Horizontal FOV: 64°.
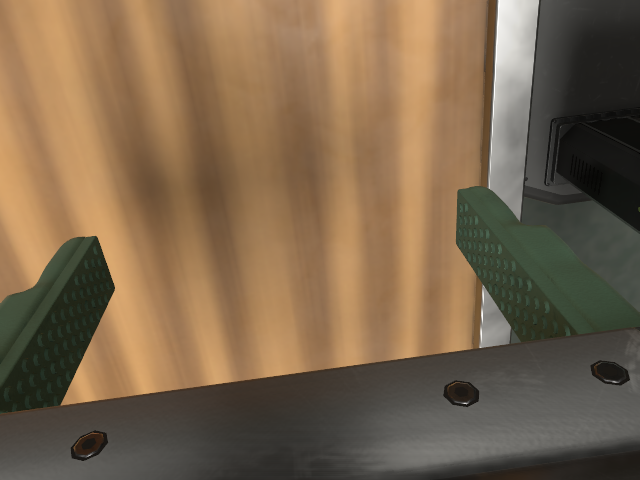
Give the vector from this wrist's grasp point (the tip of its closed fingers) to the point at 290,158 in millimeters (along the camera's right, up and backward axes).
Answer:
(-6, 49, -149)

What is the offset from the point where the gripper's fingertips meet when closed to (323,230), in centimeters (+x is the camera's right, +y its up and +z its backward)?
(1.4, 0.6, -17.4)

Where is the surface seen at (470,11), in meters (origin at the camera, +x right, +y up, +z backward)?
(0.082, 0.125, -0.282)

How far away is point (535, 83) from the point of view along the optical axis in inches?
35.56

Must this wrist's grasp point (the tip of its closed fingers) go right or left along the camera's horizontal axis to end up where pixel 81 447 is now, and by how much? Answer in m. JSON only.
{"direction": "left", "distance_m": 0.020}

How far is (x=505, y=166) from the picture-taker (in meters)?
0.31

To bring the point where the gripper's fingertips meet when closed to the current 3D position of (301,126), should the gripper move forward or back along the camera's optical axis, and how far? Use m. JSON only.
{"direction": "forward", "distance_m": 0.140}

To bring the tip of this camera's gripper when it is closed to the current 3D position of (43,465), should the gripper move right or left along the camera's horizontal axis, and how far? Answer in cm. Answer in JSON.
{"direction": "left", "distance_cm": 2.4}

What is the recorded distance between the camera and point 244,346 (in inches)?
14.79

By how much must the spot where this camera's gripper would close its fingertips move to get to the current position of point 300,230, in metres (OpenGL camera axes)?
(-0.001, 0.006, -0.172)

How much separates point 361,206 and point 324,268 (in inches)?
2.01

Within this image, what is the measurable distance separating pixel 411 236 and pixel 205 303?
14.8cm

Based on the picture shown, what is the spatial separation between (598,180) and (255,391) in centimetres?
89.5

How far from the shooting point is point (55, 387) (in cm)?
12.0

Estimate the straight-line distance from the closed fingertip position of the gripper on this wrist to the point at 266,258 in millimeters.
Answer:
182

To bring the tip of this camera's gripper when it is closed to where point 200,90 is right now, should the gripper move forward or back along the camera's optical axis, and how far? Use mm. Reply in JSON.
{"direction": "forward", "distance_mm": 126}

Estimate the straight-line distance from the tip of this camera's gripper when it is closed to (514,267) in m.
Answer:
0.07

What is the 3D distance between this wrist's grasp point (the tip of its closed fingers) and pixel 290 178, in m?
0.16

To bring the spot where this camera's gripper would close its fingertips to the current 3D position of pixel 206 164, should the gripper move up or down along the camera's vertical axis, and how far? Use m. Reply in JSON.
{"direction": "up", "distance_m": 0.045}

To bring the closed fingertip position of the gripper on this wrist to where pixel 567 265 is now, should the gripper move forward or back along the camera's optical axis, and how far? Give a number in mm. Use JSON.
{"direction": "back", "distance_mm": 47}
